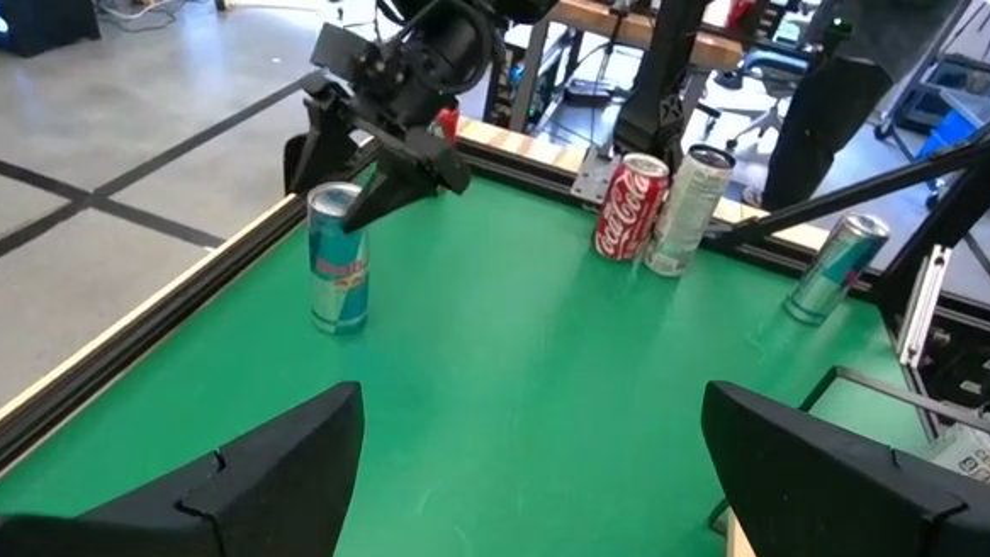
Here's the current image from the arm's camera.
Input: lateral delta fingertips to the can
Output: Left 13.3 cm.
Input: Estimate how much forward motion is left before the fingertips draw even with the can.
Output: 35.3 cm.
